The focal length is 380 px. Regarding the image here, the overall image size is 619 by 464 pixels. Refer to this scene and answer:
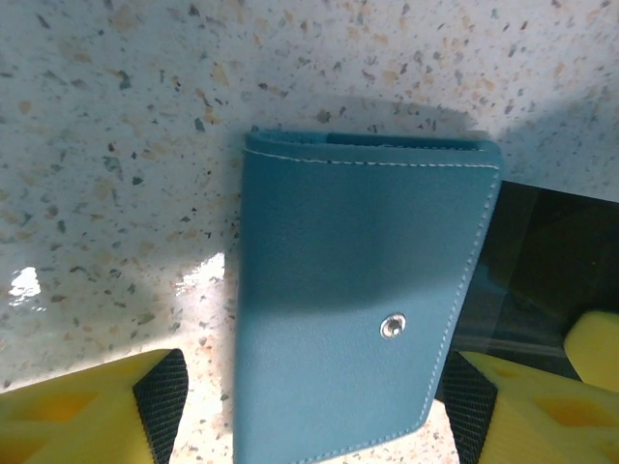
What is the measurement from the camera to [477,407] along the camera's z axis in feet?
0.248

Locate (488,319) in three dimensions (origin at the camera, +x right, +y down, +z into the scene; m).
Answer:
(0.060, 0.029, 0.125)

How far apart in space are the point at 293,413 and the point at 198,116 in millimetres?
89

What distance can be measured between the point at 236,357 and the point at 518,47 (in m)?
0.121

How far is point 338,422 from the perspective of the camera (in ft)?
0.404

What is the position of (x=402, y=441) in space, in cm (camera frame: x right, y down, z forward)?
(4.2, 9.4, 16.6)

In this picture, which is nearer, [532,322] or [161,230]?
[161,230]

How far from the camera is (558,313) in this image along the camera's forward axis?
0.376 ft

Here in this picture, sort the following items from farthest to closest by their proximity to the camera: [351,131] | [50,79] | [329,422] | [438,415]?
[438,415] > [329,422] > [351,131] > [50,79]

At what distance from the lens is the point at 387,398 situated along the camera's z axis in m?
0.127

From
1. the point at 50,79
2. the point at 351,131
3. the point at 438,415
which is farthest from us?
the point at 438,415

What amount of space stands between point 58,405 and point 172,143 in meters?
0.057

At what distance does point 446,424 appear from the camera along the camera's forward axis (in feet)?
0.571

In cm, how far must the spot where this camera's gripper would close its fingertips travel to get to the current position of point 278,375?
1.7

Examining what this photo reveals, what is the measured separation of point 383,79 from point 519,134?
0.184 ft

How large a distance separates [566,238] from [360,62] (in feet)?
0.259

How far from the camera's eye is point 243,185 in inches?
3.38

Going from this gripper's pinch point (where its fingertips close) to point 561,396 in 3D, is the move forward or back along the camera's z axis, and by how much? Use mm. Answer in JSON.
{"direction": "back", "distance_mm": 25}

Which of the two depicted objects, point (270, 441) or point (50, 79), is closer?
point (50, 79)

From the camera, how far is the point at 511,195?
0.111 m

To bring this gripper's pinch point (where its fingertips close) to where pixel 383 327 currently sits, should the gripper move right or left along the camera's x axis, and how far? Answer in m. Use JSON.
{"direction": "right", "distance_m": 0.021}

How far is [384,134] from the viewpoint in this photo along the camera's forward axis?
0.105 meters

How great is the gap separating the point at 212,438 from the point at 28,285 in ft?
0.249

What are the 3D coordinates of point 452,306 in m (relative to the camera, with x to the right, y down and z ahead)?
(0.045, 0.024, 0.119)

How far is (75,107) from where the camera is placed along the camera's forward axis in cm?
7.6

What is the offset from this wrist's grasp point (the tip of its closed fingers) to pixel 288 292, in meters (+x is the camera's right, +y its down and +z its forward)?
(-0.006, -0.019, 0.002)

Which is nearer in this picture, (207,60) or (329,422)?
(207,60)
